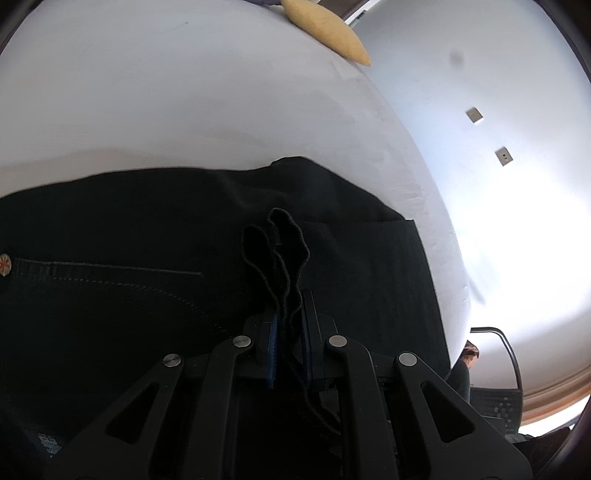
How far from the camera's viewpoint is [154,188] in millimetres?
123

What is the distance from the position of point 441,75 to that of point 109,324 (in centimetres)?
226.4

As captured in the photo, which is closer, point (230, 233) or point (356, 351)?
point (356, 351)

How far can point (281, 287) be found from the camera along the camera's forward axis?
0.378 ft

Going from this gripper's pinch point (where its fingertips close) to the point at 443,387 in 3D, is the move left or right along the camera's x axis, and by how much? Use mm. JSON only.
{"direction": "right", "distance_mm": 46}

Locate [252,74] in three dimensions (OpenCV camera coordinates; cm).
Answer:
(-5.8, -25.3, 27.9)

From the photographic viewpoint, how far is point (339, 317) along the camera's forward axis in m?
0.154

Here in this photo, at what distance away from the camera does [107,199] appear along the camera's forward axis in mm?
103

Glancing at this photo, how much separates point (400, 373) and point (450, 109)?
1.940m

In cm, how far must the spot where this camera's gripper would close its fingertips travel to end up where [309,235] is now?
4.8

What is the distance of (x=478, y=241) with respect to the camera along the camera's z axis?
105.6 cm

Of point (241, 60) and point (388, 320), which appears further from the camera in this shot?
point (241, 60)

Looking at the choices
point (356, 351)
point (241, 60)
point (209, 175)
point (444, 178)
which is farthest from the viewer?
point (444, 178)

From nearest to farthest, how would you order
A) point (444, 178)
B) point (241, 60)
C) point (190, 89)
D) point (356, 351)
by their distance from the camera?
point (356, 351) → point (190, 89) → point (241, 60) → point (444, 178)

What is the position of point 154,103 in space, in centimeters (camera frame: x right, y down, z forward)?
(-13.8, -13.8, 17.0)

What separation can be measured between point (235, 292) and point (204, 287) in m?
0.018

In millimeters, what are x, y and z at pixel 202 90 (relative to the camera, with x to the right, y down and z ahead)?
(-106, -179, 214)

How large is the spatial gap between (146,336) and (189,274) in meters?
0.042

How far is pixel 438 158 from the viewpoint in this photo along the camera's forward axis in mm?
1308

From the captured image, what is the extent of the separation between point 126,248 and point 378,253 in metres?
0.199

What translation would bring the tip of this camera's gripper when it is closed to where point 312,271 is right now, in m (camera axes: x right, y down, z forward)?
(0.015, -0.013, 0.021)

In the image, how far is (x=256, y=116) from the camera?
0.249m

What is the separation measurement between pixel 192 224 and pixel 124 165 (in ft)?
0.303

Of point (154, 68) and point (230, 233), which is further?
point (154, 68)

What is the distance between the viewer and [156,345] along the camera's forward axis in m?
0.088

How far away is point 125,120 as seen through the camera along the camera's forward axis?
14.7 cm

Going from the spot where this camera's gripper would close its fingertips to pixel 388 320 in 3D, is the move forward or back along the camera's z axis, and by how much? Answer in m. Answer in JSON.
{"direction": "forward", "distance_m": 0.052}
